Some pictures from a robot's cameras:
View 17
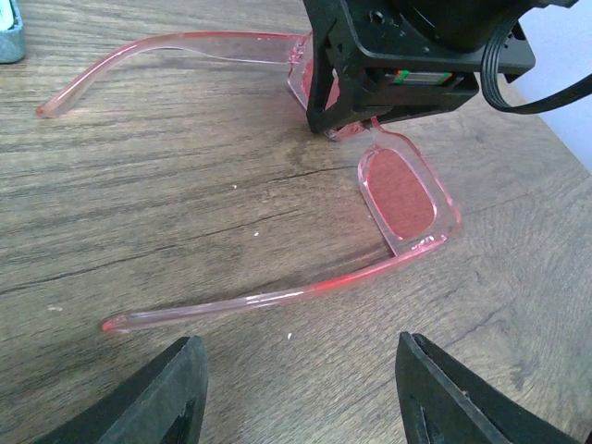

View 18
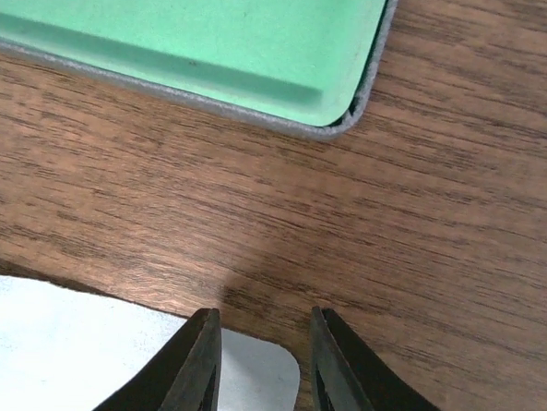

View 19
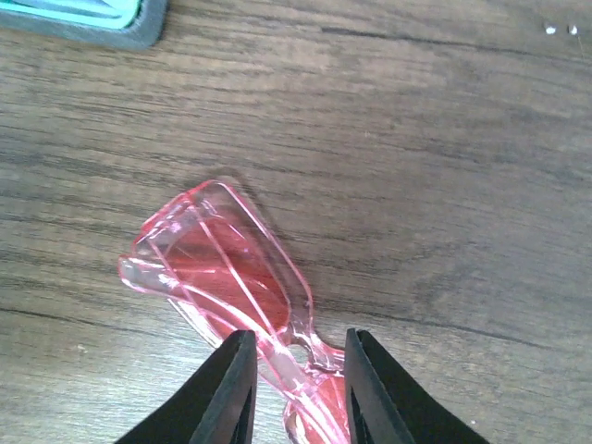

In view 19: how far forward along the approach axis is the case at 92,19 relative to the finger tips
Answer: 0.06 meters.
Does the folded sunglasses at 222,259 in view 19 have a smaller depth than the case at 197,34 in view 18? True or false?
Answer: False.
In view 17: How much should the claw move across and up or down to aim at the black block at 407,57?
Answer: Right by 0.04 meters; up by 0.07 meters.
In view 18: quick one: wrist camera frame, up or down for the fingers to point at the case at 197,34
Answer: Up.
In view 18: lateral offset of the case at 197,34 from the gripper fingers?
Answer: Left by 0.02 meters.
